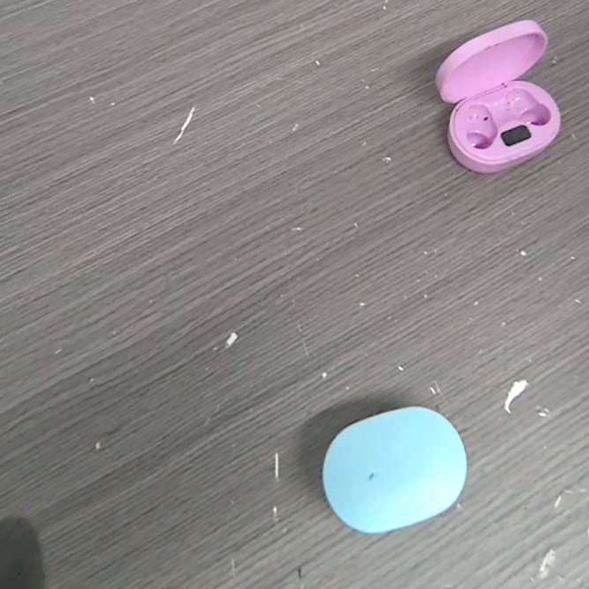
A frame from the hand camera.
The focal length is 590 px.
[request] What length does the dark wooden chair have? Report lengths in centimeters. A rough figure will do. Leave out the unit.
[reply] not in this picture
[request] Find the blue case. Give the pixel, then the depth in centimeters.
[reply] column 391, row 467, 23 cm
